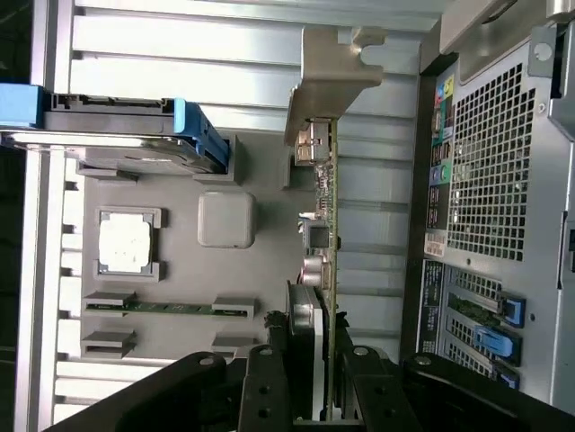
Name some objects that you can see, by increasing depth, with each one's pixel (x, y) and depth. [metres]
- CPU processor: [128, 236], 0.304 m
- green RAM stick: [136, 306], 0.306 m
- gray component tray: [195, 274], 0.321 m

